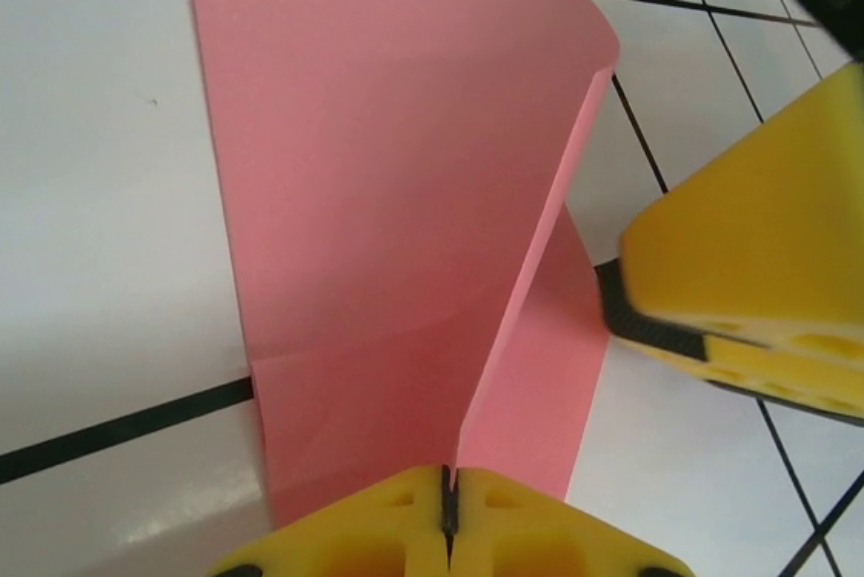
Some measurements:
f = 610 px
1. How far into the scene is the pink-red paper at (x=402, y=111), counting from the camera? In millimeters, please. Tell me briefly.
It's 150 mm away.
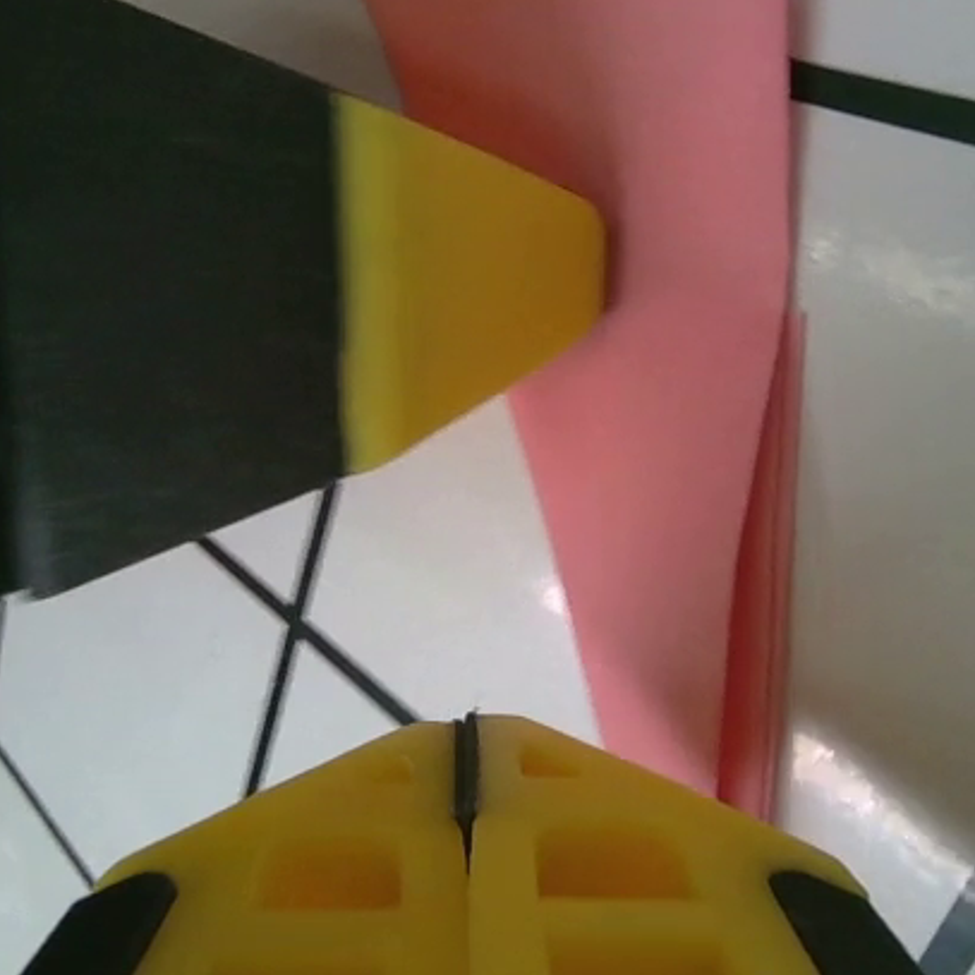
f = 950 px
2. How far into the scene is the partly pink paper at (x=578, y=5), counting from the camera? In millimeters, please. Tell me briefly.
It's 114 mm away.
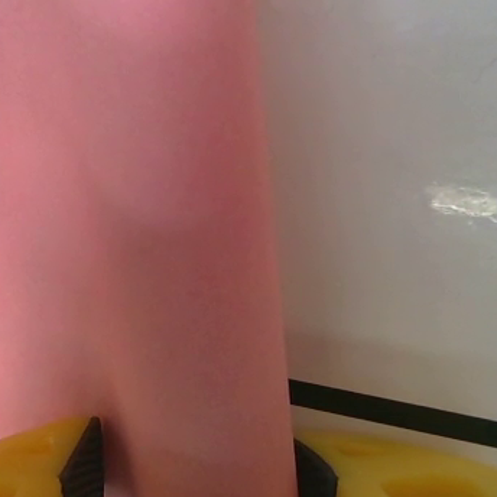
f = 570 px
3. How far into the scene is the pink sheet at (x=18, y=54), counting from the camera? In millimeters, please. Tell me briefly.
It's 72 mm away.
